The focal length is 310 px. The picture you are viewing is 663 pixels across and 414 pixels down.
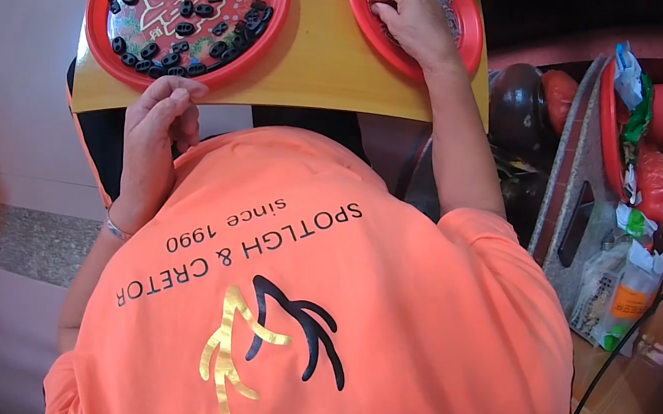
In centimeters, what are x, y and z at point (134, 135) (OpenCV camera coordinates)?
(-15.7, -5.9, 20.4)

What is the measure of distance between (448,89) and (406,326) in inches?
10.62

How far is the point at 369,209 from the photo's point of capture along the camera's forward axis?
0.680 feet

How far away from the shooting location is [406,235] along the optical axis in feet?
0.643

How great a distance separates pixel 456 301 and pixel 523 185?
1087mm

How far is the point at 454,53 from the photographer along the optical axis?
11.92 inches

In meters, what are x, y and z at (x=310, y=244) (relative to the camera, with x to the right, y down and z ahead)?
(-0.012, 0.023, 0.185)

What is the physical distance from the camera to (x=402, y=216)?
0.209 metres

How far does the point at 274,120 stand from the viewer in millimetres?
461

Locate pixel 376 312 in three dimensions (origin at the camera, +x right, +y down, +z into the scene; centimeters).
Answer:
(2.5, 5.8, 16.0)

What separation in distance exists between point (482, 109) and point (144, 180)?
1.583 feet

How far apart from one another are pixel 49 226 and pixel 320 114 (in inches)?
37.35

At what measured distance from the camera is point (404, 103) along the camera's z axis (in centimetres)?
39.3

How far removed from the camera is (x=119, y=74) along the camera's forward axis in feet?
0.819

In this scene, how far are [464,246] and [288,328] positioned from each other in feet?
0.420

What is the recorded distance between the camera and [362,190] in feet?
0.737

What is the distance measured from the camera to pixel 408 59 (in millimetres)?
362
